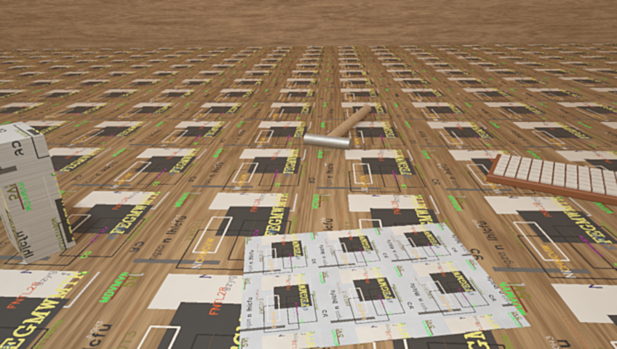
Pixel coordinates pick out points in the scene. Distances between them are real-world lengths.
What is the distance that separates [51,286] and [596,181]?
0.843 meters

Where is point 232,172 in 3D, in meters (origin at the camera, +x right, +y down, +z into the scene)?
(-0.151, -0.004, 0.791)

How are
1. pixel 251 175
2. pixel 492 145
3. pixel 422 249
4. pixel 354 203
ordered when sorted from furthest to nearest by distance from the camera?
pixel 492 145, pixel 251 175, pixel 354 203, pixel 422 249

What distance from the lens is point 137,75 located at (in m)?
1.913

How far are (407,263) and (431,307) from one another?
0.266 feet

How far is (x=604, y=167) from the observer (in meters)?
0.786

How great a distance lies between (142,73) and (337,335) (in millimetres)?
1910

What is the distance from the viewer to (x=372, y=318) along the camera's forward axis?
0.420m

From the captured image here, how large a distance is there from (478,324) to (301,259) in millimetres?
218

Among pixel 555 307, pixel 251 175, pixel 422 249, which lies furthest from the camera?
pixel 251 175

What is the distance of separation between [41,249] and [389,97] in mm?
1129

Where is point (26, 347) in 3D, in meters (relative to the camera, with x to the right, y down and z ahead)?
(-0.279, 0.171, 0.393)

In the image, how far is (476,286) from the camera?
0.465 metres

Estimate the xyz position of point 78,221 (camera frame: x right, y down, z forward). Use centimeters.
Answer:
(-36.0, 7.3, 62.1)

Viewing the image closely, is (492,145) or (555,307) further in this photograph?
(492,145)

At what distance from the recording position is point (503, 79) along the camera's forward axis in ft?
5.461

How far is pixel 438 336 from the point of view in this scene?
0.397 metres

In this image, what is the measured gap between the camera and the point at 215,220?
61.6cm

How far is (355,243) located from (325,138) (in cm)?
39.9

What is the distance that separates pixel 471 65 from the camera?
2.050 meters

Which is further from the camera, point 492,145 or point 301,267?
point 492,145

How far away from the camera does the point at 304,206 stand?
2.144 feet
